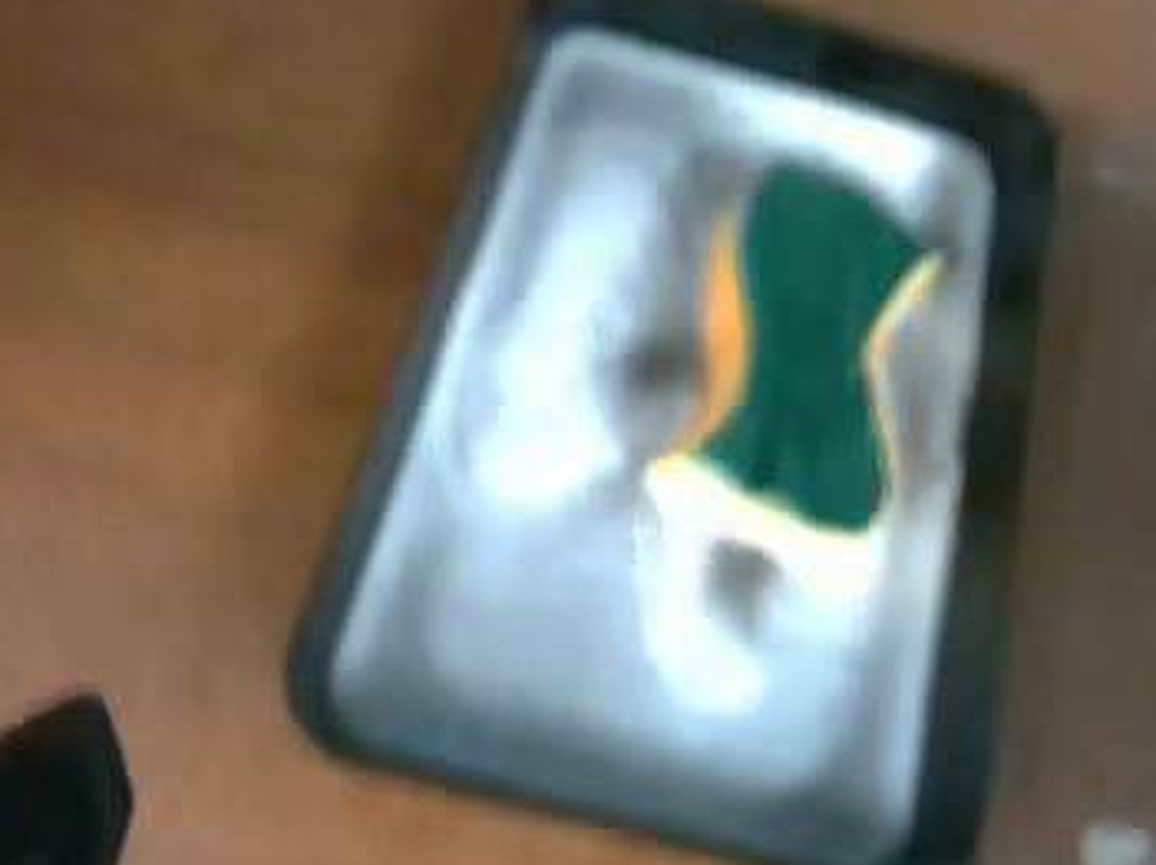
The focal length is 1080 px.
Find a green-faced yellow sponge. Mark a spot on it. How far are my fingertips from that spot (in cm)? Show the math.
Where the fingertips would meet: pixel (652, 749), depth ≈ 9.5 cm
Green-faced yellow sponge: pixel (814, 282), depth ≈ 33.9 cm
Ahead = object depth − fingertip depth = 33.9 − 9.5 = 24.4 cm
Right of the fingertips ≈ 4.8 cm
Down from the fingertips ≈ -6.1 cm
Distance = √(ahead² + right² + down²) = √(24.4² + 4.8² + (-6.1)²) = 25.6 cm
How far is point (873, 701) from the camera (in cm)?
32.2
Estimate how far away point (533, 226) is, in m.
0.363
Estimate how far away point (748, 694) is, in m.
0.317
